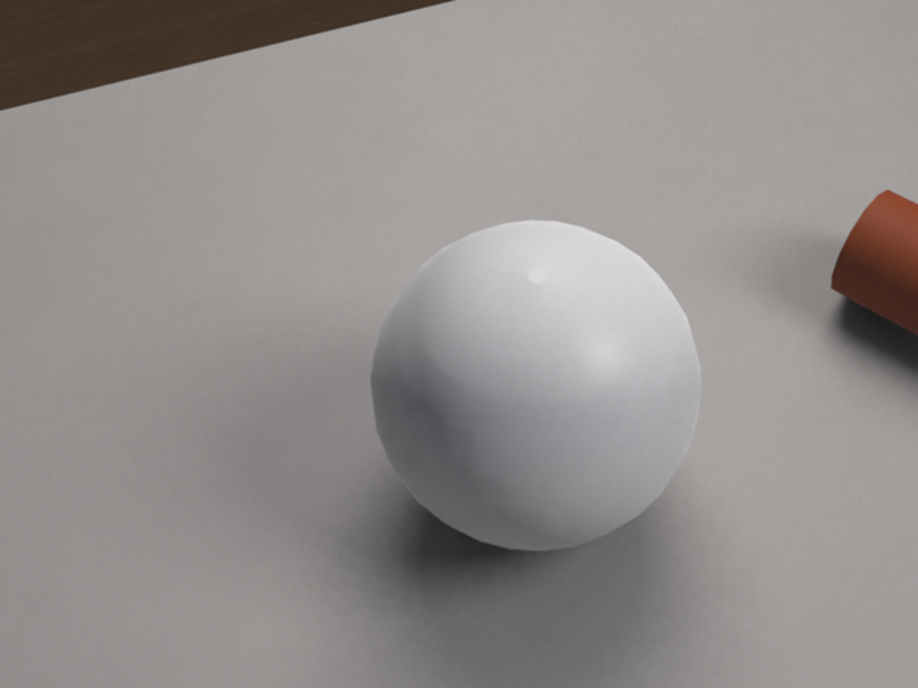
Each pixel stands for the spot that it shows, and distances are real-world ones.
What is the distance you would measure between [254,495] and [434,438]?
61 millimetres

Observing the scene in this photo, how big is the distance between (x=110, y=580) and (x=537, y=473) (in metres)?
0.094

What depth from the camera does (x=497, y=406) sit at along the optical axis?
277 millimetres

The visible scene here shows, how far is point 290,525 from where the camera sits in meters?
0.325

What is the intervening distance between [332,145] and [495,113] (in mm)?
41

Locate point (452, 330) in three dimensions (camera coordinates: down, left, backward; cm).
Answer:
(-0.2, 0.1, -28.2)

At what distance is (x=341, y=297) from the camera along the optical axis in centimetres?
36.3

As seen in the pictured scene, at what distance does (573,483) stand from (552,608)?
41 millimetres

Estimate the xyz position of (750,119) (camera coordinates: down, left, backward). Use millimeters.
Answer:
(-55, -71, -396)

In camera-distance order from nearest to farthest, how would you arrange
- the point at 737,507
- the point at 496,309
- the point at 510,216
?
the point at 496,309
the point at 737,507
the point at 510,216

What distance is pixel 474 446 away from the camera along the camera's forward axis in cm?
28.0

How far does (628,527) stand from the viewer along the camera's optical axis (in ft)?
1.059

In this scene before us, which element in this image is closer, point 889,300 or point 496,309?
point 496,309

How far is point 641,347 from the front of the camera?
28.2 centimetres

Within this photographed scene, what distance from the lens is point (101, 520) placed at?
1.073 feet

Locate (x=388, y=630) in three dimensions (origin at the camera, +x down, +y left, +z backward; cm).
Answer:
(5.5, 1.3, -31.0)

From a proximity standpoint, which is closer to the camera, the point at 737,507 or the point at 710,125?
the point at 737,507

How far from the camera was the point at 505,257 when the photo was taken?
11.28 inches

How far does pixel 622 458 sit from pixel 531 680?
5.0 centimetres

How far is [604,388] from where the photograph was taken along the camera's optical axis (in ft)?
0.909

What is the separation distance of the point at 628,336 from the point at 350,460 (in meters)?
0.079

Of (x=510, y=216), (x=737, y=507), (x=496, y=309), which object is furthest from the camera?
(x=510, y=216)
